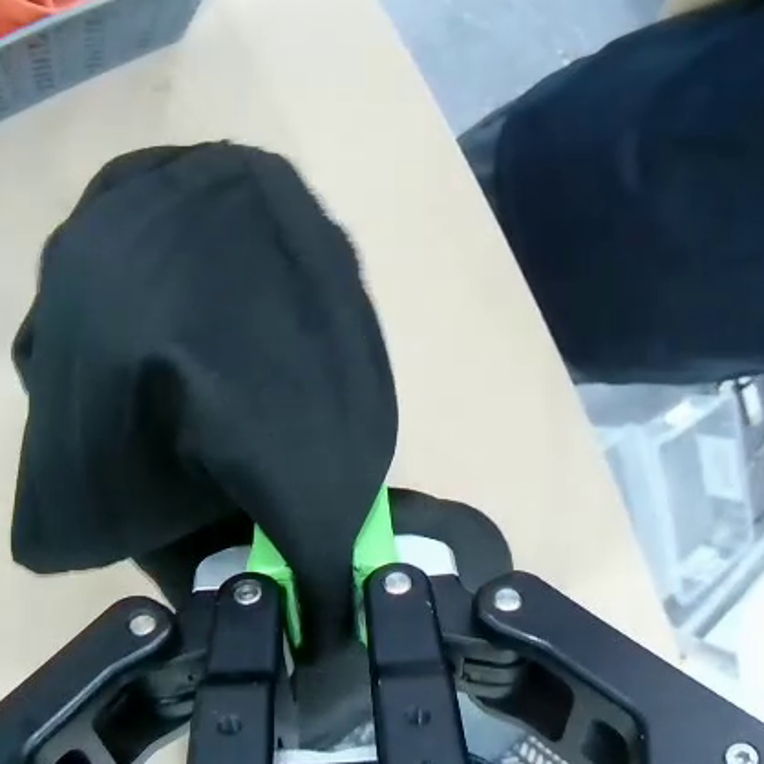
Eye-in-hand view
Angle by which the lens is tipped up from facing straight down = 23 deg
